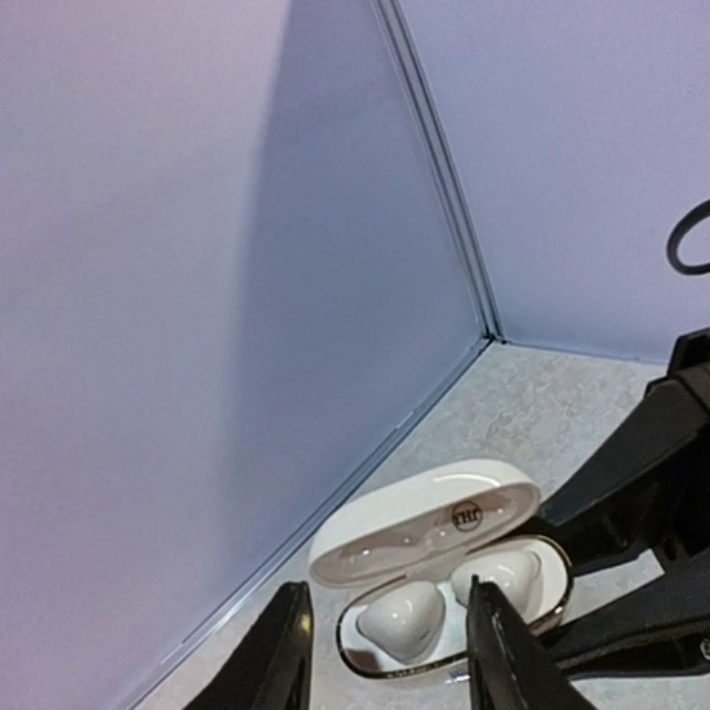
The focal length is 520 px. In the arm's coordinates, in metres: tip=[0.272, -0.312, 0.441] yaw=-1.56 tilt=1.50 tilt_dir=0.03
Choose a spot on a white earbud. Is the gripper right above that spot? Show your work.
White earbud: pixel (402, 621)
Where the gripper would land: (395, 618)
Offset right in the image: about 0.002 m
Offset up in the image: about 0.000 m
Image right, in the arm's axes = (cos(yaw), sin(yaw)) = (cos(-1.56), sin(-1.56)) = (0.011, -1.000)
Image up, in the arm's axes = (-sin(yaw), cos(yaw)) = (1.000, 0.011)
Move = offset right * image right + offset up * image up = 0.002 * (0.011, -1.000) + 0.000 * (1.000, 0.011) = (0.000, -0.002) m
Goal = tip + move = (0.272, -0.312) + (0.000, -0.002) = (0.272, -0.314) m
Length of the move = sqrt(0.000^2 + (-0.002)^2) = 0.002 m
Lined up (within 0.02 m)? 0.002 < 0.02, so yes
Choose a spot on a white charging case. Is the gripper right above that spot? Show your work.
White charging case: pixel (413, 529)
Where the gripper would land: (395, 618)
Offset right in the image: about 0.006 m
Offset up in the image: about 0.018 m
Image right, in the arm's axes = (cos(yaw), sin(yaw)) = (cos(-1.56), sin(-1.56)) = (0.011, -1.000)
Image up, in the arm's axes = (-sin(yaw), cos(yaw)) = (1.000, 0.011)
Move = offset right * image right + offset up * image up = 0.006 * (0.011, -1.000) + 0.018 * (1.000, 0.011) = (0.018, -0.006) m
Goal = tip + move = (0.272, -0.312) + (0.018, -0.006) = (0.290, -0.318) m
Length of the move = sqrt(0.018^2 + (-0.006)^2) = 0.019 m
Lined up (within 0.02 m)? 0.019 < 0.02, so yes
